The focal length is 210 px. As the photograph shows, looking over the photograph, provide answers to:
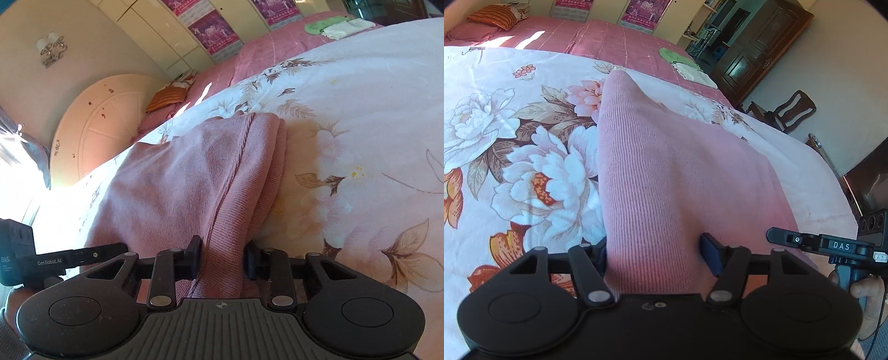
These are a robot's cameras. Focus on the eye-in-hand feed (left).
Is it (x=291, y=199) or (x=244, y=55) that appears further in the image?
(x=244, y=55)

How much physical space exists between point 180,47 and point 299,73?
2316 mm

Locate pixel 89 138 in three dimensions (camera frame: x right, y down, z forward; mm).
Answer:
(-965, -390, 1252)

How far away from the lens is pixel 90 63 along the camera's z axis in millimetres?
1356

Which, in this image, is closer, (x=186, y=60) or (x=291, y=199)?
(x=291, y=199)

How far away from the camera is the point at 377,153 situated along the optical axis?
0.394 feet

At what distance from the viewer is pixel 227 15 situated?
156.8cm

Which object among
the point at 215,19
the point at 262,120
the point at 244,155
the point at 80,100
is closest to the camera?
the point at 244,155

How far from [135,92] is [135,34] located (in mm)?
910

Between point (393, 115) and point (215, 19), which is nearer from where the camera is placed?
point (393, 115)

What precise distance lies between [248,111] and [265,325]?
0.828 feet

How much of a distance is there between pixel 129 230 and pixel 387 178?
0.748 ft

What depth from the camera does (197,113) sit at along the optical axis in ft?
1.13

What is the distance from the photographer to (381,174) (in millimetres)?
112

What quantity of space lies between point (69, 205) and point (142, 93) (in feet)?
4.96

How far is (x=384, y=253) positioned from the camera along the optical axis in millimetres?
90

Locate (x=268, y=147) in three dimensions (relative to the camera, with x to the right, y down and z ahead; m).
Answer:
(0.034, -0.033, 0.147)

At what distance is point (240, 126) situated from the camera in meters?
0.18

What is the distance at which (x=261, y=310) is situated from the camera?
0.178 ft

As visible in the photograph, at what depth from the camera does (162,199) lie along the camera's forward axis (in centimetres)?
18.4

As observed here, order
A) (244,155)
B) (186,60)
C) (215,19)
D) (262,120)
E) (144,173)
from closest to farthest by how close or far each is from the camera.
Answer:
1. (244,155)
2. (262,120)
3. (144,173)
4. (215,19)
5. (186,60)

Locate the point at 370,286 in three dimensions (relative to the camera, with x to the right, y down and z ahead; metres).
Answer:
(0.053, 0.034, 0.054)

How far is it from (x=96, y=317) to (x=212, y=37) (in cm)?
245.5
